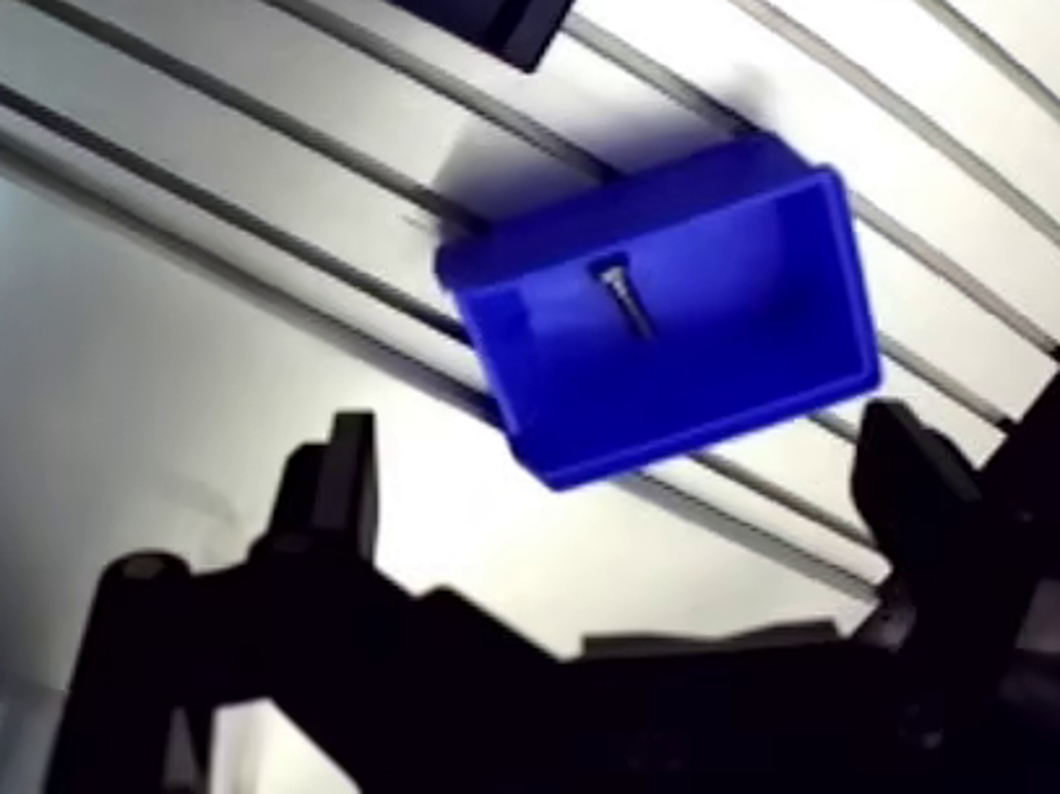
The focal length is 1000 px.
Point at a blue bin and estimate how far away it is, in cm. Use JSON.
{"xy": [759, 378], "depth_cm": 42.6}
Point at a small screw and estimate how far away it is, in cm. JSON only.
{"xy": [636, 313], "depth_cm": 45.4}
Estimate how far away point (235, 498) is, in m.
0.51
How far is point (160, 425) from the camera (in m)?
0.49
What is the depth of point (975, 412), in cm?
48.7
